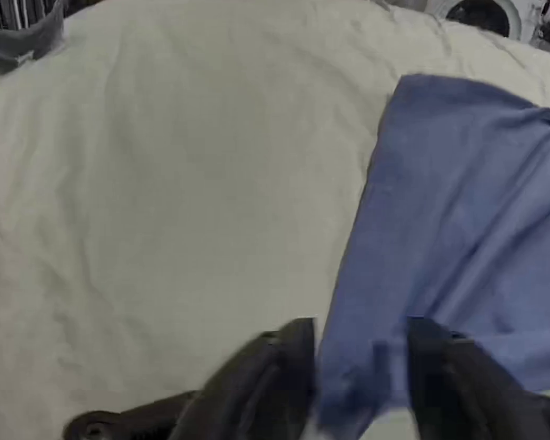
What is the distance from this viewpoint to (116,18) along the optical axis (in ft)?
1.583

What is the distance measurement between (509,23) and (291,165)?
1536 millimetres

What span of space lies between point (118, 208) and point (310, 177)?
14.6 cm

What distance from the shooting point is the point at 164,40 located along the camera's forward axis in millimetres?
383

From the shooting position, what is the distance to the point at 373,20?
509 millimetres

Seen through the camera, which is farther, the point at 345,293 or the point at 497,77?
the point at 497,77

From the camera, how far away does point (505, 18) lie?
2.913 feet

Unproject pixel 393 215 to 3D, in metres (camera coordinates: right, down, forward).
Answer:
(0.082, -0.003, 0.198)

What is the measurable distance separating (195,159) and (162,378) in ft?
0.514

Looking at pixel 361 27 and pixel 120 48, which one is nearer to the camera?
pixel 120 48

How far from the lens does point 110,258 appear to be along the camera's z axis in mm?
184

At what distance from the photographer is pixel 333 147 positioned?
0.792 feet

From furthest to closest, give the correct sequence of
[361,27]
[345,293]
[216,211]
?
[361,27] → [216,211] → [345,293]

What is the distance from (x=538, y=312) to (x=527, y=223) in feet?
0.295

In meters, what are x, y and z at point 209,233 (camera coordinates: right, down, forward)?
(-0.043, 0.009, 0.195)

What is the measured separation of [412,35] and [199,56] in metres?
0.406

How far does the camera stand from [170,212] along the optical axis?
8.04 inches

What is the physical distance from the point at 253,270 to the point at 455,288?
129 millimetres

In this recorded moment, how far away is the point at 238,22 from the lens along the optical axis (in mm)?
435

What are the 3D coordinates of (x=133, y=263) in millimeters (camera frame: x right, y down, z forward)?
(-92, 29, 183)

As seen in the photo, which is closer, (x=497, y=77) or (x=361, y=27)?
(x=497, y=77)

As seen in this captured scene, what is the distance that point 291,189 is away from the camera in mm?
214

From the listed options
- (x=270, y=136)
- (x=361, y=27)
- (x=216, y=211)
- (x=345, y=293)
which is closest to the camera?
(x=345, y=293)
